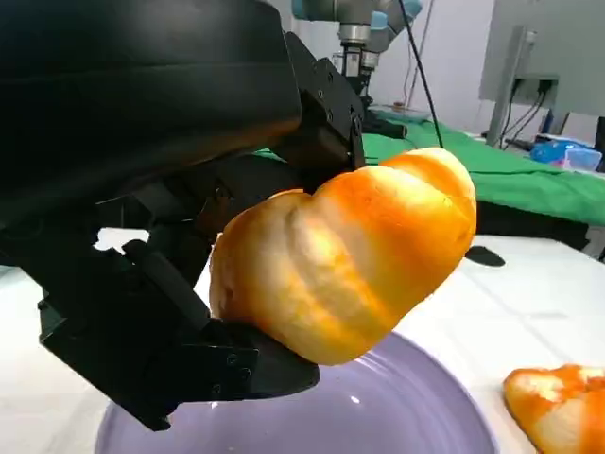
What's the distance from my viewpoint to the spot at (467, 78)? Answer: roughly 1.57m
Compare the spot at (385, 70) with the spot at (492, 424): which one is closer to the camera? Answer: the spot at (492, 424)
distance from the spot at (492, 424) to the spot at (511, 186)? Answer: roughly 0.42m
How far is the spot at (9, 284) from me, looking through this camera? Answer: roughly 0.31m
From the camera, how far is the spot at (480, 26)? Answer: roughly 1.50m
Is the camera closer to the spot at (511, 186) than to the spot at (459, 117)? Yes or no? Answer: yes
